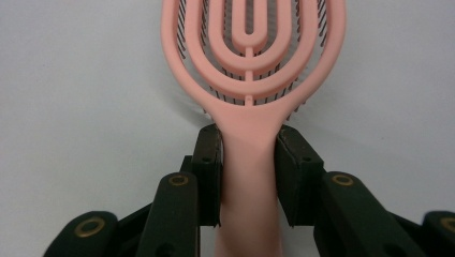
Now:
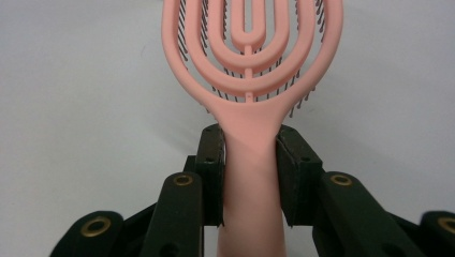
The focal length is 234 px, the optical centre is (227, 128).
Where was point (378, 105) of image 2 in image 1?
[392, 57]
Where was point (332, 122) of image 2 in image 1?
[331, 81]
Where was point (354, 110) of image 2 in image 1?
[361, 65]
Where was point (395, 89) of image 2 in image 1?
[416, 35]
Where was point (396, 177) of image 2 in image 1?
[412, 152]
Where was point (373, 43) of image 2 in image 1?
out of view
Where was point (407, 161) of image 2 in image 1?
[426, 131]
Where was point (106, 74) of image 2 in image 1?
[25, 18]
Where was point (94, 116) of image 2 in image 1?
[10, 77]
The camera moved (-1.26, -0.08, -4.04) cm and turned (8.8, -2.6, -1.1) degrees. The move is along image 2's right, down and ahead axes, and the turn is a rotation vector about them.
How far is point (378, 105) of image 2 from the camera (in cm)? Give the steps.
Match in image 1: (392, 57)
Lens distortion: small
Corrected for the turn = (392, 57) rotated by (-8.8, 2.6, 1.1) degrees = (404, 96)
Shift in x = 404 − 378 = 26 px
Pixels from centre = 404 − 227 = 177 px
Depth = (focal length × move right − pixels from centre × move ahead) / shift = (234 × (-1.26) − 177 × (-4.04)) / 26 = (-294.84 − (-715.08)) / 26 = 420.24 / 26 = 16.2 cm
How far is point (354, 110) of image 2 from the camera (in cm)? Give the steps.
Match in image 1: (361, 65)
Lens distortion: small
Corrected for the turn = (361, 65) rotated by (-8.8, 2.6, 1.1) degrees = (372, 104)
Shift in x = 372 − 354 = 18 px
Pixels from centre = 372 − 227 = 145 px
Depth = (focal length × move right − pixels from centre × move ahead) / shift = (234 × (-1.26) − 145 × (-4.04)) / 18 = (-294.84 − (-585.8)) / 18 = 290.96 / 18 = 16.2 cm
